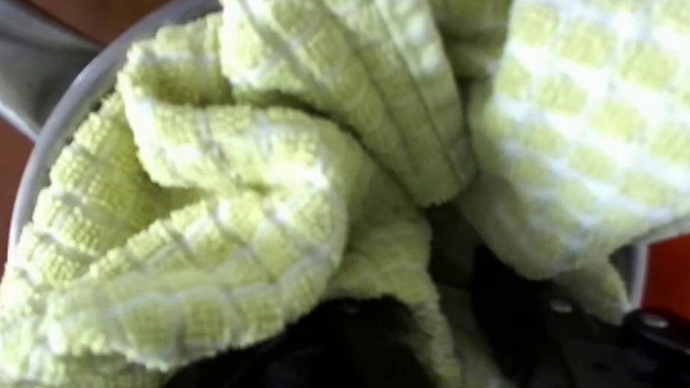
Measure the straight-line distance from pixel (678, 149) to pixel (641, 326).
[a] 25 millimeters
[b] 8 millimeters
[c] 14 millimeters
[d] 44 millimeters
[d] 44 millimeters
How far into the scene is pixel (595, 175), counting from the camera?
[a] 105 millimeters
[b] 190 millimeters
[a] 105 millimeters
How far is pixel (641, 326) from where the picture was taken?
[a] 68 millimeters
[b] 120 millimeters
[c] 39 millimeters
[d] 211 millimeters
[b] 120 millimeters
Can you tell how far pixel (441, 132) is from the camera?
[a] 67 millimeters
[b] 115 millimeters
[b] 115 millimeters
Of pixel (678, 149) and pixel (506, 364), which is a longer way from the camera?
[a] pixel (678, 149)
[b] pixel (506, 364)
[b] pixel (506, 364)
